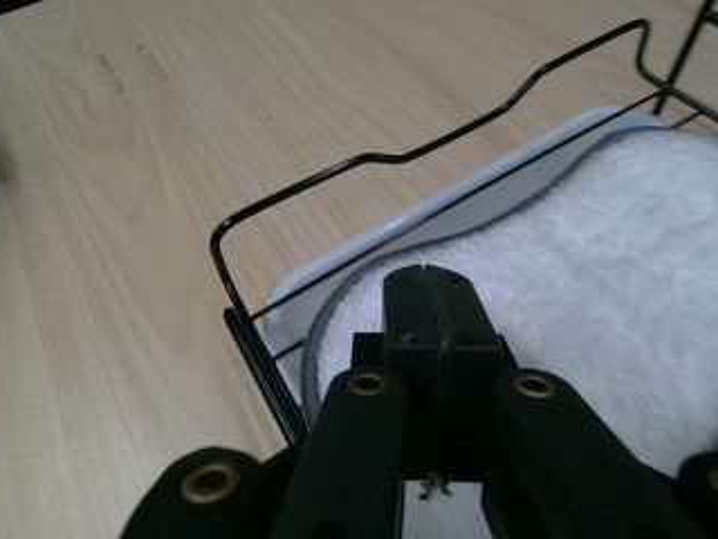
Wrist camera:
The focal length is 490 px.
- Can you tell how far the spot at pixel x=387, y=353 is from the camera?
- 7.7 centimetres
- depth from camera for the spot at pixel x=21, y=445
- 17.8 centimetres
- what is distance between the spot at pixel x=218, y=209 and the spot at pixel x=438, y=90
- 13.4 centimetres
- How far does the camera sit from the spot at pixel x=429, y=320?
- 8.4 centimetres
